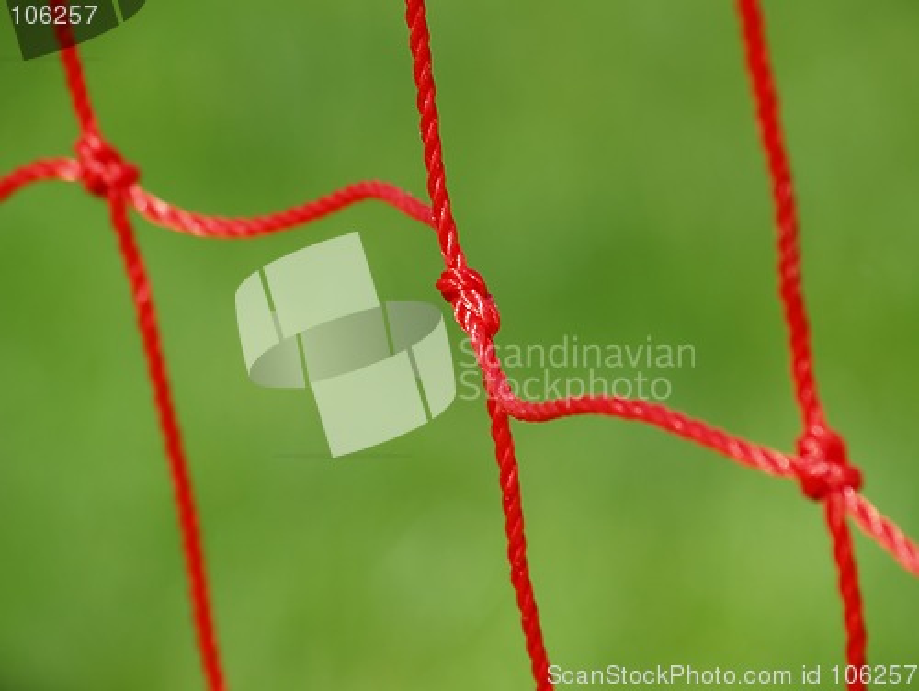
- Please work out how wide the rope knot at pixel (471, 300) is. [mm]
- ~6 mm
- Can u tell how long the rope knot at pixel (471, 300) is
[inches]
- ~0.5 in
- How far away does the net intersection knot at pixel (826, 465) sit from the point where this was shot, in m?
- ~0.269 m
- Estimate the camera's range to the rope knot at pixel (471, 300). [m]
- ~0.296 m
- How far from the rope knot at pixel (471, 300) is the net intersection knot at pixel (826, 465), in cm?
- ~5.7 cm
